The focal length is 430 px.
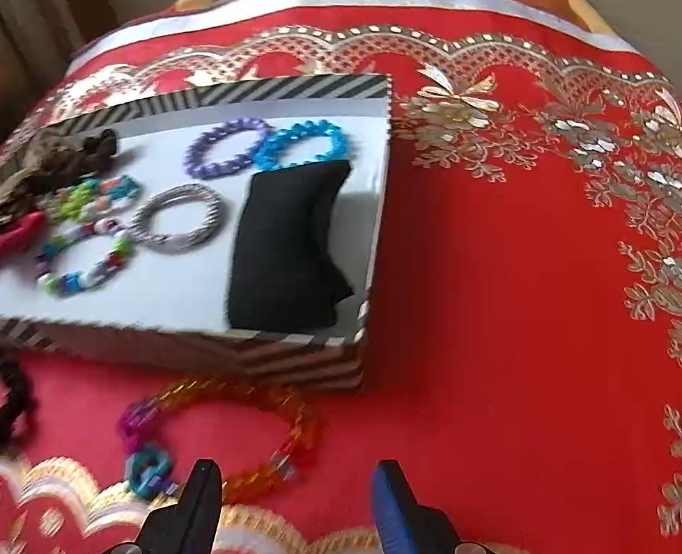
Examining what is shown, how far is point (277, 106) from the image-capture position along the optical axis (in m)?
0.312

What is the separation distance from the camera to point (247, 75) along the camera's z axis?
1.217ft

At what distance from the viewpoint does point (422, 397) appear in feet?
0.531

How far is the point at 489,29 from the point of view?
36.1cm

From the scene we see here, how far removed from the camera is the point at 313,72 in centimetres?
36.4

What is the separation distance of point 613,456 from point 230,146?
29.7 centimetres

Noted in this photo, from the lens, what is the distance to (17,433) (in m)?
0.160

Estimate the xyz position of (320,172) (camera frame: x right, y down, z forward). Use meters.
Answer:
(-0.009, -0.053, 0.212)

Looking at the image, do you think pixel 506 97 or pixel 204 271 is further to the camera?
pixel 506 97

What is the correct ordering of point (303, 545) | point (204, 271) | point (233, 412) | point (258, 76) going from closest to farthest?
1. point (303, 545)
2. point (233, 412)
3. point (204, 271)
4. point (258, 76)

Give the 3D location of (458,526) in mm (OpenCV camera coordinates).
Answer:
(44, 84, 127)

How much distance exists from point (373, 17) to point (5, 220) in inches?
14.66

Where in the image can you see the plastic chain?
(230,434)

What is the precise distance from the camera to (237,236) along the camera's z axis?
0.189 m

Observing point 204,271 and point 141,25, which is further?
point 141,25

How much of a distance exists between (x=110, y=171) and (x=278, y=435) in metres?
0.266

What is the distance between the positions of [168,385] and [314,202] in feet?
0.339

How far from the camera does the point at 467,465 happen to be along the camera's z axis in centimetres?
14.2
